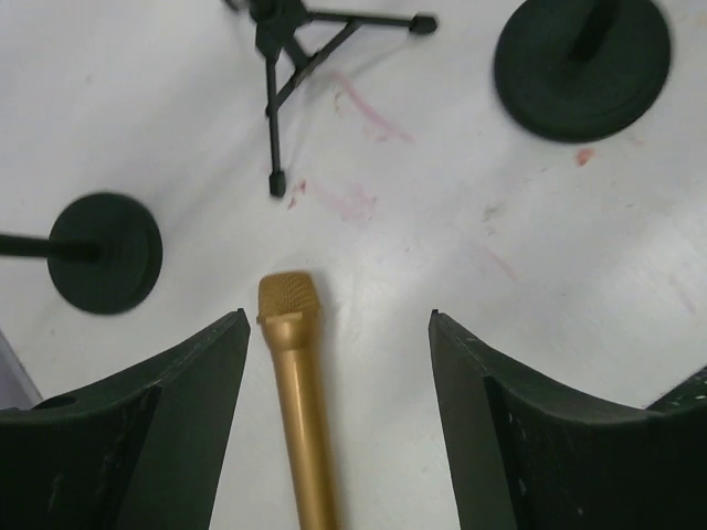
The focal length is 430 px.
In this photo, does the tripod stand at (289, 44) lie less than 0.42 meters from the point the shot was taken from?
Yep.
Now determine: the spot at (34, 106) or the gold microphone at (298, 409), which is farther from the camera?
The spot at (34, 106).
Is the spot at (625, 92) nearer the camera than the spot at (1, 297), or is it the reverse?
The spot at (625, 92).
